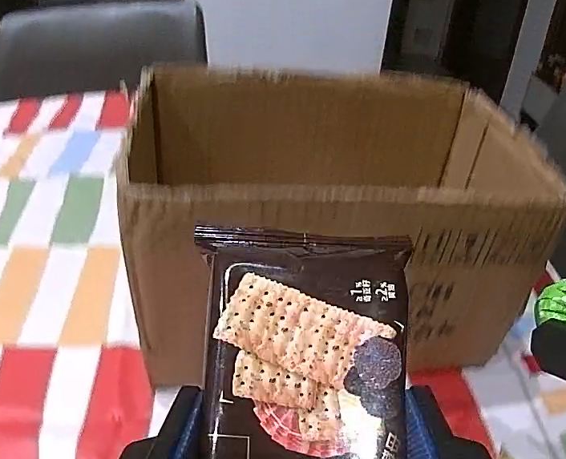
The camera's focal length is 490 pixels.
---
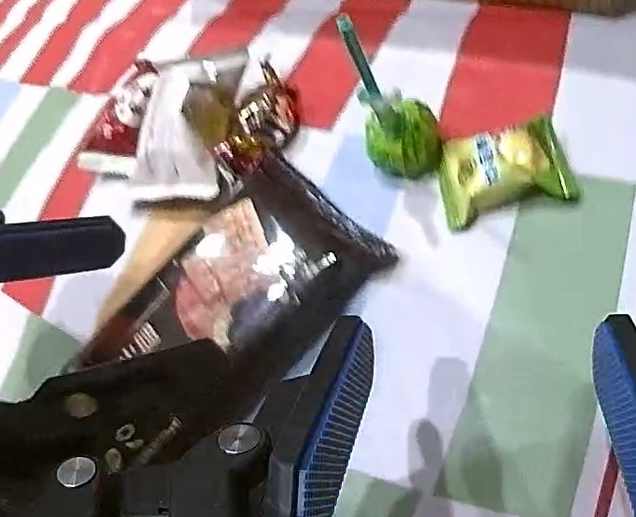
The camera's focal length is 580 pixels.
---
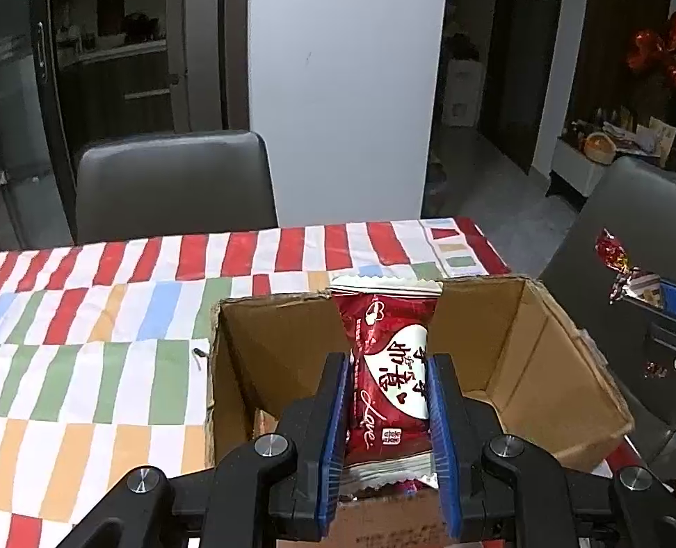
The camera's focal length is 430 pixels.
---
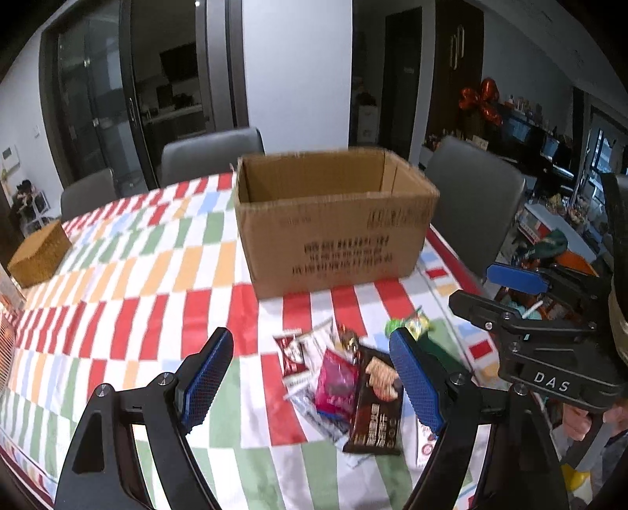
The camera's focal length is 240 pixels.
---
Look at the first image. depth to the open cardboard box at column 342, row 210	0.209 meters
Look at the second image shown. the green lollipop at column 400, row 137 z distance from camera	0.179 meters
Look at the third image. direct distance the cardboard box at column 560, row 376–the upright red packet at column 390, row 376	0.215 meters
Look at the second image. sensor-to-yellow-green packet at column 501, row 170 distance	0.168 meters
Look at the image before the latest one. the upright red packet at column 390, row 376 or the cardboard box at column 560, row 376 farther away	the cardboard box
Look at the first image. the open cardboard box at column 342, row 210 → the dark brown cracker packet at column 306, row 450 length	0.123 meters
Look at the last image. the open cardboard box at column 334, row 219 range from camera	0.242 meters
